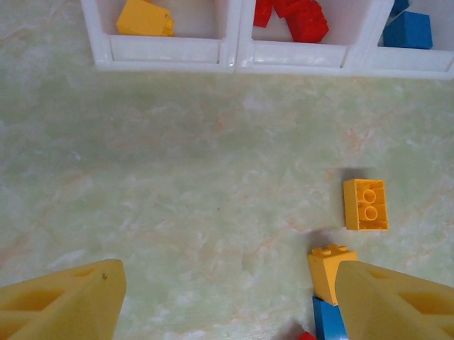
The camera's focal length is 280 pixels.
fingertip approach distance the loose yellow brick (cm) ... 14.6
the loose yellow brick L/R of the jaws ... right
